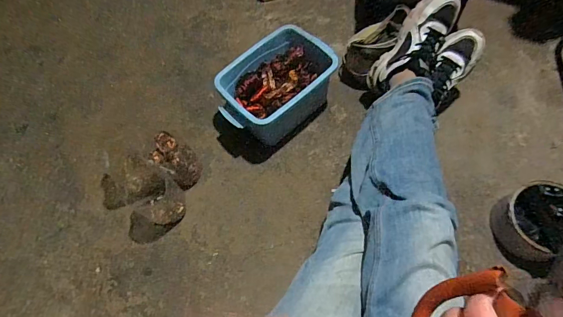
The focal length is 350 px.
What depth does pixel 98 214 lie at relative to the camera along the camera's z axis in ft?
2.97

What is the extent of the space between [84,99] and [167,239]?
51.5cm

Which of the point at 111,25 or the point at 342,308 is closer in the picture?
the point at 342,308

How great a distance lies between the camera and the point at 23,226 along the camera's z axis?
0.92 meters

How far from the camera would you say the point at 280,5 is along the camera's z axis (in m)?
1.11

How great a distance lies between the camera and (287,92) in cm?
84.1

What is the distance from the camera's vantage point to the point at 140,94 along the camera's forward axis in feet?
3.39

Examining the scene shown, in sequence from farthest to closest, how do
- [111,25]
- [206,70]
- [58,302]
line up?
[111,25] → [206,70] → [58,302]

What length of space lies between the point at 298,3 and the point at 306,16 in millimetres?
60

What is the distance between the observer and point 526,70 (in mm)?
952

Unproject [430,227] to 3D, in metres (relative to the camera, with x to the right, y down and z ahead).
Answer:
(0.220, 0.103, 0.523)

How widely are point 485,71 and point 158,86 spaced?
3.042ft

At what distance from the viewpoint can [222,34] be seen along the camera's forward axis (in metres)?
1.09

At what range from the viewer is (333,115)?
3.092 feet

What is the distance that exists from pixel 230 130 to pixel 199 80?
208 mm

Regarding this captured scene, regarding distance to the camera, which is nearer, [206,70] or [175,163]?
[175,163]

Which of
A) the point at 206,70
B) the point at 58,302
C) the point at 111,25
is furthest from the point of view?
the point at 111,25

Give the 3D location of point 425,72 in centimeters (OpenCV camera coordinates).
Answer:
(30.7, -18.3, 75.3)

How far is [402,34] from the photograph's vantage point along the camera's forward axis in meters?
0.80

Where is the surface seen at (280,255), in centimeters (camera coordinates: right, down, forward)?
(-0.3, 22.3, 81.2)

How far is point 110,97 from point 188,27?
0.32 metres

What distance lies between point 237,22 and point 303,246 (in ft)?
2.33

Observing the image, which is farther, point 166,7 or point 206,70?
point 166,7
